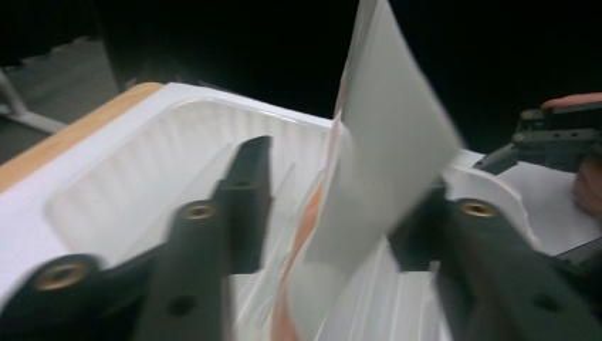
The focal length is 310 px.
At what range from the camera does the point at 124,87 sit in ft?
4.03

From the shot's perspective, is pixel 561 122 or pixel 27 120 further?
pixel 27 120

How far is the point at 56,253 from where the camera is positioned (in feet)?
0.77

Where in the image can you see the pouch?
(388, 142)

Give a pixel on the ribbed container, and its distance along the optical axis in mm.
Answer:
(178, 118), 227 mm

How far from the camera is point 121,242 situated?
0.19 meters

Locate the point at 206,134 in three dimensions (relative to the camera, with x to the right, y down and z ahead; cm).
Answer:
(-7.4, -2.9, 24.2)

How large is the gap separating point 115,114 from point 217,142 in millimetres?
226

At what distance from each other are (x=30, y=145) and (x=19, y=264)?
55.86 inches

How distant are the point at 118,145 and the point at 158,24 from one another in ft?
4.14

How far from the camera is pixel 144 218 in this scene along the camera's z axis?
207mm

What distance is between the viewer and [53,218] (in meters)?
0.16

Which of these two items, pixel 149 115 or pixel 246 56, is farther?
pixel 246 56

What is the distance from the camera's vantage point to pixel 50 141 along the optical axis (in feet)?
1.15

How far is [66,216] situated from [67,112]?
1.67 meters

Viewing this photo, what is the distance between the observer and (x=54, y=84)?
1.65 m

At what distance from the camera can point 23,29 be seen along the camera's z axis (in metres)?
1.73

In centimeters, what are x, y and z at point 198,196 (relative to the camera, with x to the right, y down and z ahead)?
(-7.0, 1.8, 21.0)
